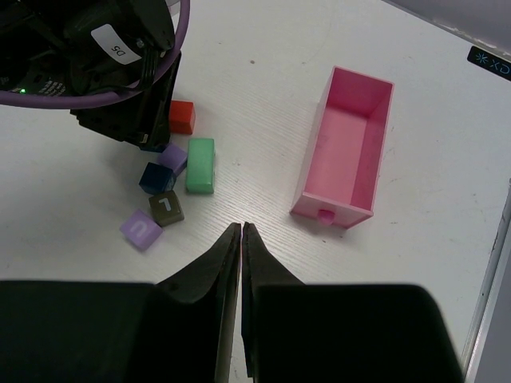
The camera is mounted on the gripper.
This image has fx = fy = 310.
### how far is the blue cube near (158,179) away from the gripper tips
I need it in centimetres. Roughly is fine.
23 cm.

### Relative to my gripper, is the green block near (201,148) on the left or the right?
Left.

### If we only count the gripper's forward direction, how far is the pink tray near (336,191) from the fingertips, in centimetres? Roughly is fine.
17 cm.

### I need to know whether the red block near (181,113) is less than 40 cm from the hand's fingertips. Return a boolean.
True

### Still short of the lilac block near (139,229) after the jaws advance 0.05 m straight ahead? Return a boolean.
True

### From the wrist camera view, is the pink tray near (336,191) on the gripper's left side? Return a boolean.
False

